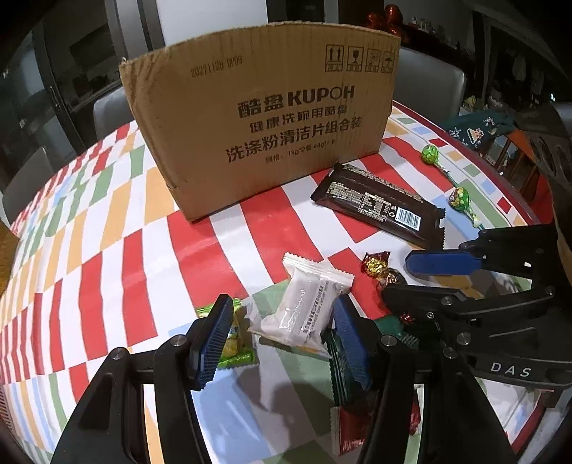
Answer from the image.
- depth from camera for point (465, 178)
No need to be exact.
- 0.22 metres from the camera.
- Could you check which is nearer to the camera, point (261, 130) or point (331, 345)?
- Point (331, 345) is nearer.
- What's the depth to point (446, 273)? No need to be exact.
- Somewhere near 0.12 metres.
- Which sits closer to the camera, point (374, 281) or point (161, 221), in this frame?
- That would be point (374, 281).
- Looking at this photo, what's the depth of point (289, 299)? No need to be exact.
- Around 0.12 metres.
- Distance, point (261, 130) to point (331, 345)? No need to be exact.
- approx 0.16 metres
